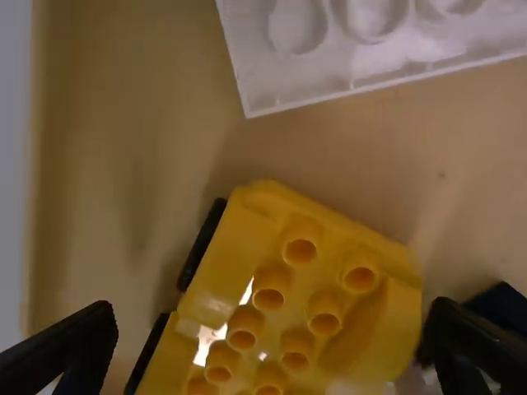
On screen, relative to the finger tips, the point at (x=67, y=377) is lower.
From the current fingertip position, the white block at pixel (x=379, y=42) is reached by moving 0.023 m to the right, 0.073 m up and 0.006 m forward.
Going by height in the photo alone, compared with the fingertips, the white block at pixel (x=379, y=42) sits higher.
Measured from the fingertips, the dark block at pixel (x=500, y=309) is 0.073 m away.
